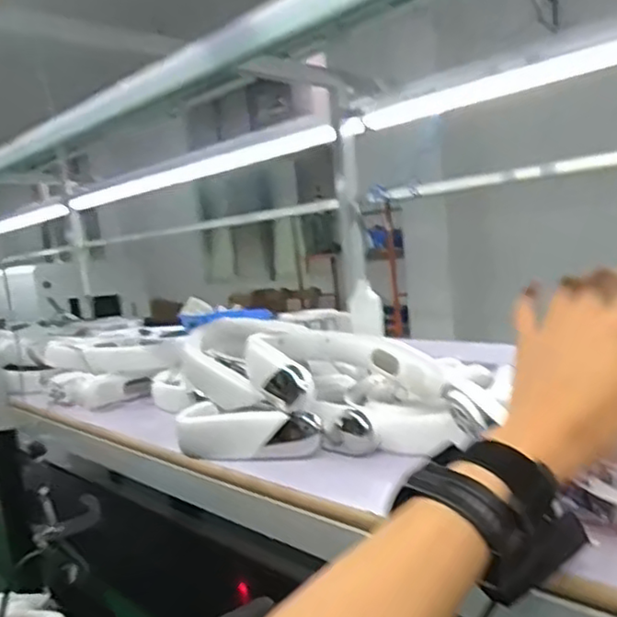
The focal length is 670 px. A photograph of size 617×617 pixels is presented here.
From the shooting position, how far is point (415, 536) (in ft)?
1.077

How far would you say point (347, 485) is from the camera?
2.329 ft

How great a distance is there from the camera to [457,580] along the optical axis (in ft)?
1.051

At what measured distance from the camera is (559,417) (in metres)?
0.375

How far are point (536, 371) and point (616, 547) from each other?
0.133 metres

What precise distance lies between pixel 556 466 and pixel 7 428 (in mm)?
1244

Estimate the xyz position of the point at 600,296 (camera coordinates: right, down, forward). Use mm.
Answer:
(198, -8, 428)

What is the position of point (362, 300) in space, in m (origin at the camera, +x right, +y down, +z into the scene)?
(0.148, -0.014, 1.729)

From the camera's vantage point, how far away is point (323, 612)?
0.312 meters

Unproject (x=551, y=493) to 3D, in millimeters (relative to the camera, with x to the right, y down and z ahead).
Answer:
(135, 103, 346)

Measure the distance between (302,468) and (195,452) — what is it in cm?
12.6

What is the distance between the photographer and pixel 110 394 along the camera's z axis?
3.860ft

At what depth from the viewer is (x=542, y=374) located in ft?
1.315

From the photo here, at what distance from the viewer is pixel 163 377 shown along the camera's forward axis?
1.176m

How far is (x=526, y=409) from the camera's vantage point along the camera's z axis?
0.394 meters
